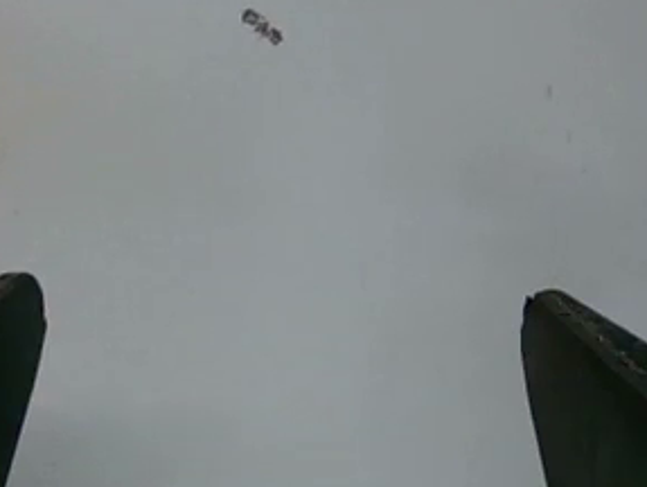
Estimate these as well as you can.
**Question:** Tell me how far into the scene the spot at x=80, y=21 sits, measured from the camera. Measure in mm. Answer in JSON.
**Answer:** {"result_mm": 416}

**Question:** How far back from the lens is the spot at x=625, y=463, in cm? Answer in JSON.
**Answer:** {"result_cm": 10}

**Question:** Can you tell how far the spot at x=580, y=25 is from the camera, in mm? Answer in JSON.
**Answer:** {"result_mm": 694}

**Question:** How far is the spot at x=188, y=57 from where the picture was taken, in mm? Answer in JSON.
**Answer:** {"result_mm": 452}

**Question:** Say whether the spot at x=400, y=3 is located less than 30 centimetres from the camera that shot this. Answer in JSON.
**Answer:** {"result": false}

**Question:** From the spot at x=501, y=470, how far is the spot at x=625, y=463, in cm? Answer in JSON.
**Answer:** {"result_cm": 48}

